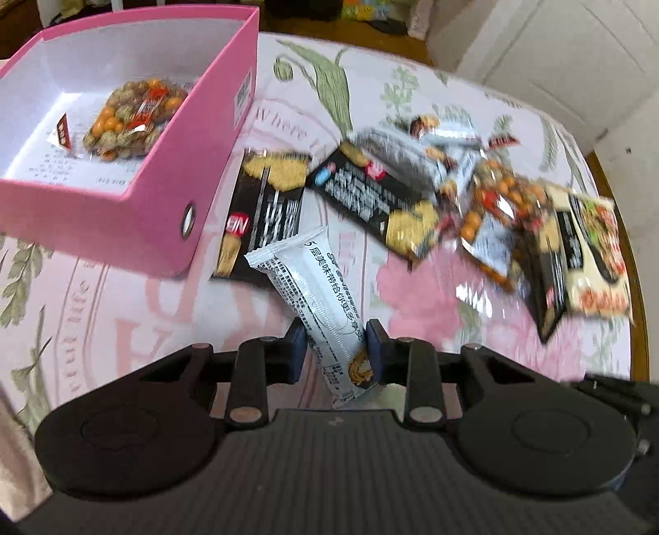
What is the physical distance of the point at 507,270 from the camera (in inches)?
9.70

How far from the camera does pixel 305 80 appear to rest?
312 millimetres

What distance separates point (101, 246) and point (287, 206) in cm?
13.9

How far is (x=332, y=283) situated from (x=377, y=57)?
0.391 meters

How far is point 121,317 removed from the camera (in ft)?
0.597

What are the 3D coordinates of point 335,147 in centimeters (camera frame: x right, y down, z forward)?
(0.1, -10.0, 27.8)

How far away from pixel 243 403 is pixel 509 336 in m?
0.255

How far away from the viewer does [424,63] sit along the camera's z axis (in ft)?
4.022

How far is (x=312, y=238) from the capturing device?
157 millimetres

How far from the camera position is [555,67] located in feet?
2.899

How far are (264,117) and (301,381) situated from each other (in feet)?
0.792

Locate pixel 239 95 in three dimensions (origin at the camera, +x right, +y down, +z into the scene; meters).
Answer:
(-0.078, -0.131, 0.222)

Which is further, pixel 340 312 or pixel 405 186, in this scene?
pixel 405 186

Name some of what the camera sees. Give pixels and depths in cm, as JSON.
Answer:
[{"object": "black cracker packet", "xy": [263, 210], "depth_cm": 22.5}]

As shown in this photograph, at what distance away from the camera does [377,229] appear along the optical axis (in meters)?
0.237

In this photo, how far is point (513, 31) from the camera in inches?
31.83

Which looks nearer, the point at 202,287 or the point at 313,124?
the point at 202,287

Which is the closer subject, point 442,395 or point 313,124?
point 442,395
